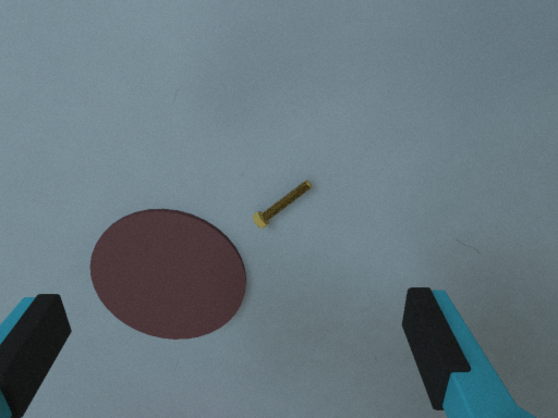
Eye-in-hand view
Work out which of point (331,388) and point (498,286) is closer to the camera. -> point (498,286)
Work out which of the coaster @ (168,273) and point (487,7) is closer to the camera. -> point (487,7)
Work out which of point (274,182) and point (106,322) is closer to the camera. -> point (274,182)
Say the depth of point (343,155). -> 23.9 centimeters
Along the viewing direction, how far away is the bolt @ (280,205)? -> 24.6 centimeters
What distance is there between the coaster @ (168,273) and the bolt @ (280,205)? -> 8.8 centimeters
Give me the range from the camera to point (181,192). -> 25.1 centimeters
Kindly provide the distance between point (343,155) and point (106,322). -> 19.9 centimeters
